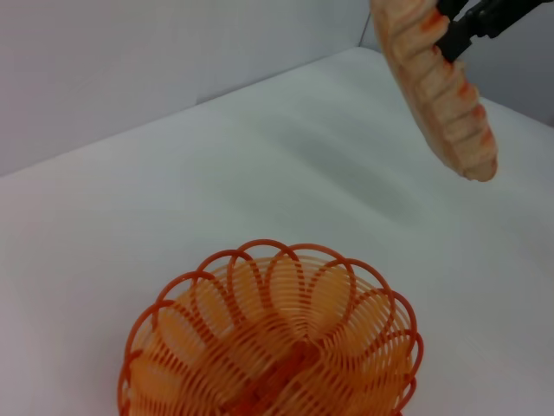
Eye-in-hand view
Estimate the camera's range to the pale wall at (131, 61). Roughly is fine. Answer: 44 cm
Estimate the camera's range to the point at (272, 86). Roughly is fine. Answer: 63 cm
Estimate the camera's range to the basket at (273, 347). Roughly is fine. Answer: 31 cm
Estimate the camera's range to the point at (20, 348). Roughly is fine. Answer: 28 cm
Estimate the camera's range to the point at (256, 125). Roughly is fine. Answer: 54 cm
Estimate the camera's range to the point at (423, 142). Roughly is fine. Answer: 60 cm
